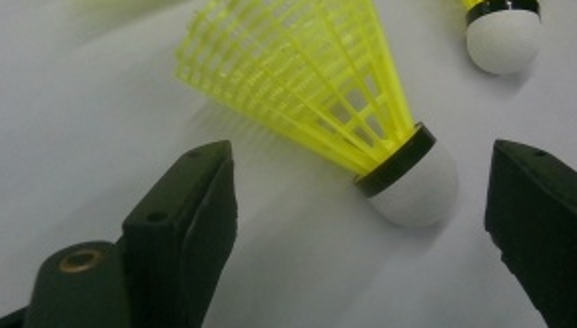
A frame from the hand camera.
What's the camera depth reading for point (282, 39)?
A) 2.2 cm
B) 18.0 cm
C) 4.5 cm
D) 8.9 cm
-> D) 8.9 cm
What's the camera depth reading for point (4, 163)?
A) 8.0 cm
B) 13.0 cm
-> B) 13.0 cm
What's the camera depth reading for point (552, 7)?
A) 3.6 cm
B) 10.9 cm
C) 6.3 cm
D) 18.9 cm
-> D) 18.9 cm
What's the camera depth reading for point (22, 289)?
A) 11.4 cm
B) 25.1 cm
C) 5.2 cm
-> A) 11.4 cm
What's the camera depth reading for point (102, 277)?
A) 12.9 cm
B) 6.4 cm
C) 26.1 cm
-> B) 6.4 cm
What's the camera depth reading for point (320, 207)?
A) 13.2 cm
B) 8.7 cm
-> A) 13.2 cm
